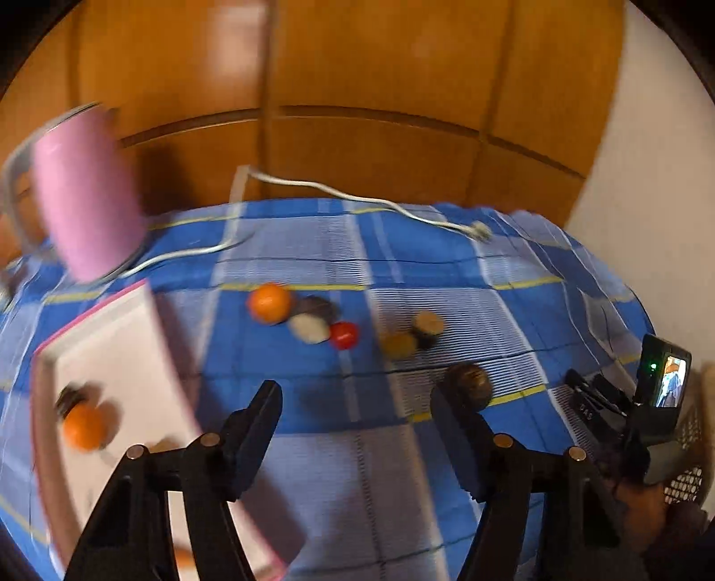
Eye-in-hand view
**For this image, determine the depth of the spot at pixel x=578, y=309. Use millimeters. A rough figure will do. Don't use digits.**
Three hundred seventeen millimetres

**Compare the depth of the spot at pixel x=444, y=296 and the spot at pixel x=507, y=360; which is closer to the camera?**
The spot at pixel x=507, y=360

**Roughly how much farther back than the spot at pixel x=421, y=327 is the spot at pixel x=377, y=178? Use millimeters. A rough figure will do. Don't use digits.**
One hundred ninety-five millimetres

**What's the camera's distance to the spot at pixel x=446, y=86? Use millimeters. A rough figure will do. Don't use digits.**
Three hundred twenty millimetres

**Distance of the spot at pixel x=447, y=469 from the lens? Use millimeters. A rough figure will do. Don't use digits.**
One hundred seventy-six millimetres

